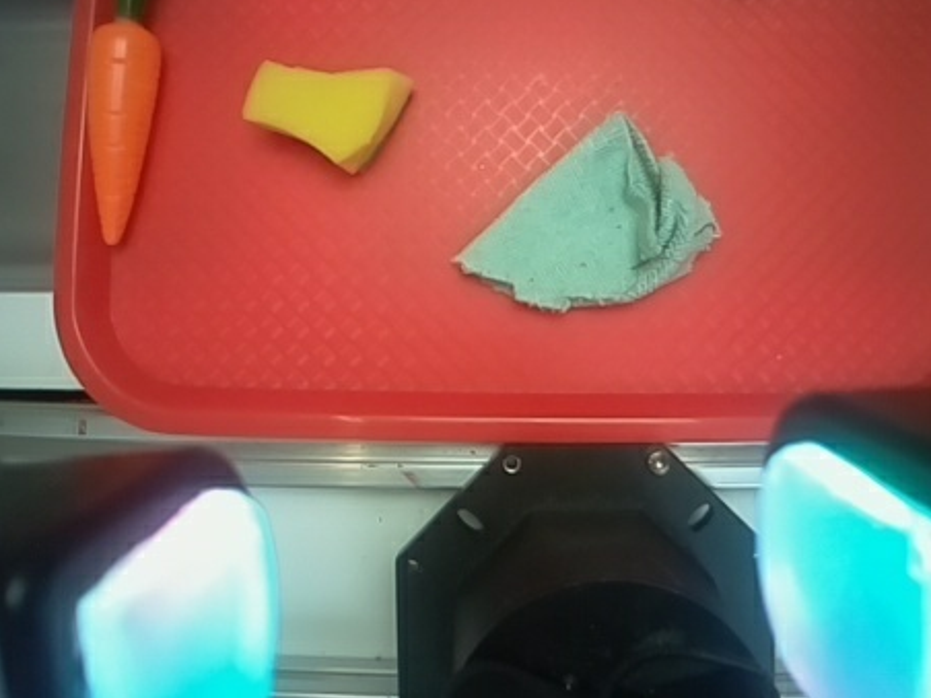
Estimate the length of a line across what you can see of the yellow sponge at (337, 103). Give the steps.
Actual size: about 5.7 cm
Opposite edges: (262, 65), (390, 131)
Size in pixels = sqrt((390 - 262)^2 + (131 - 65)^2) = 144 px
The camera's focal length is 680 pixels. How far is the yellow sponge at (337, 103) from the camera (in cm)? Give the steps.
Depth = focal length * actual size / size in pixels = 680 * 5.7 / 144 = 26.9 cm
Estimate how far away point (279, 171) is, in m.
0.29
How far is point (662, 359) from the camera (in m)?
0.29
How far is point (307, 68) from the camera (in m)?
0.30
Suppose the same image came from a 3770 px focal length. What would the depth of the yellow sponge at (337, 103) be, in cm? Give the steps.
Depth = focal length * actual size / size in pixels = 3770 * 5.7 / 144 = 149.2 cm
